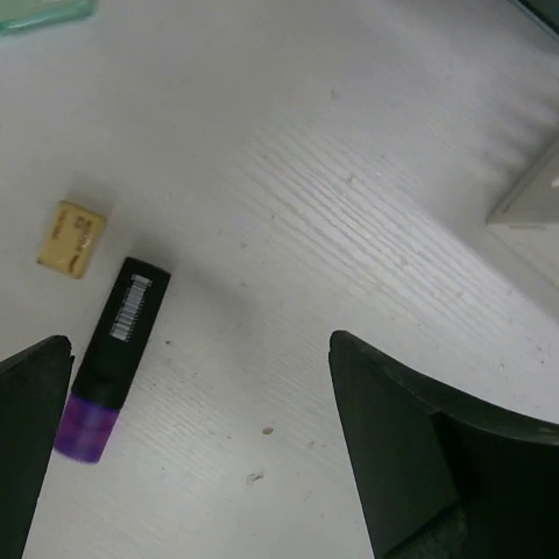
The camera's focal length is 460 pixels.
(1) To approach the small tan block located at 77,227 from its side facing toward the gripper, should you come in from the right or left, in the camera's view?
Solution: Right.
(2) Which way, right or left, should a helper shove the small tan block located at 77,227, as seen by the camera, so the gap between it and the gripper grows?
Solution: Left.
